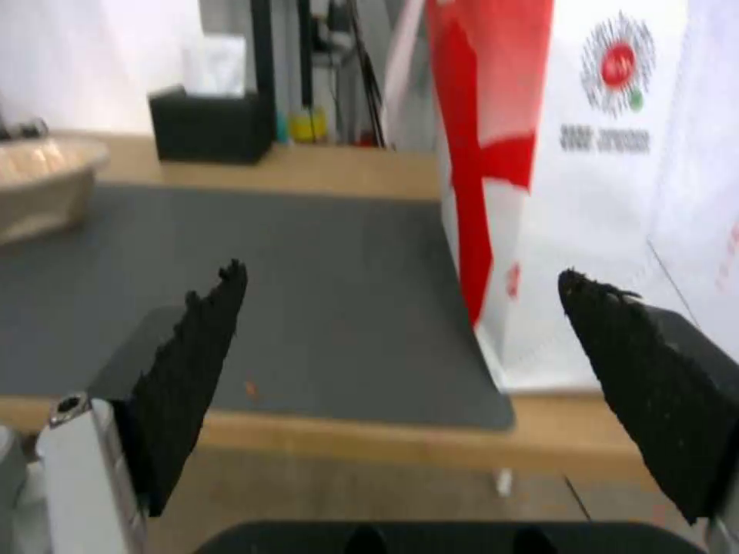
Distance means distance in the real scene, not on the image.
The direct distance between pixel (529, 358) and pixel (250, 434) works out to 22 centimeters.
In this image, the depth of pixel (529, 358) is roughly 29 centimeters.
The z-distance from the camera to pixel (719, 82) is 22 centimeters.
